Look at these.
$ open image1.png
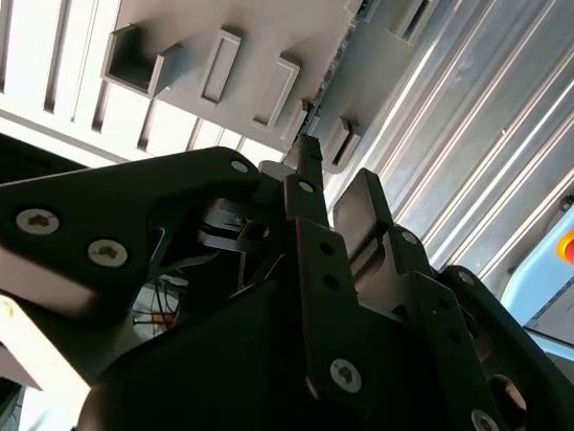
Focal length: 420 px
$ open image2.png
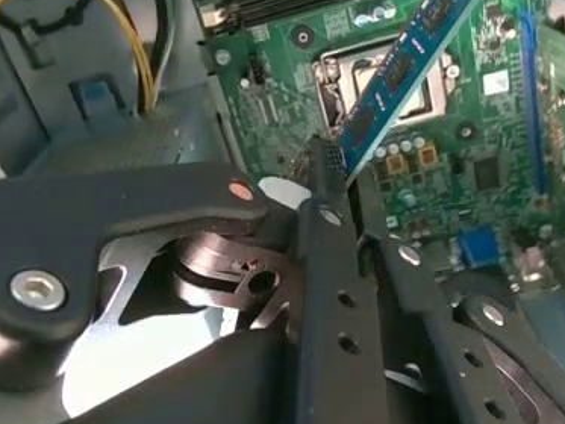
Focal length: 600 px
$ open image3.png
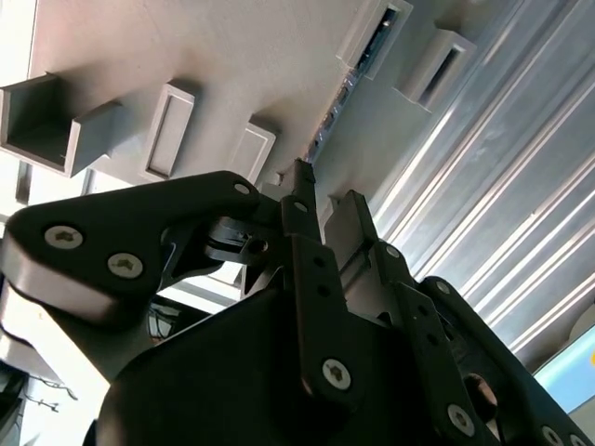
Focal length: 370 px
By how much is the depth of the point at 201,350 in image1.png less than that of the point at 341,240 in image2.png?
4.8 cm
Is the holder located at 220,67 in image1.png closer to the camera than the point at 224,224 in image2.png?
no
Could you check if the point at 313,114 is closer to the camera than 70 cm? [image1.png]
yes
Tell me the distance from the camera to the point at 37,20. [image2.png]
31.8 cm
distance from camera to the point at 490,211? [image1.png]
38.3 cm
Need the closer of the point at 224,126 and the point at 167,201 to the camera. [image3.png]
the point at 167,201
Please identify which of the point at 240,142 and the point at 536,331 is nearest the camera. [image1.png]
the point at 240,142
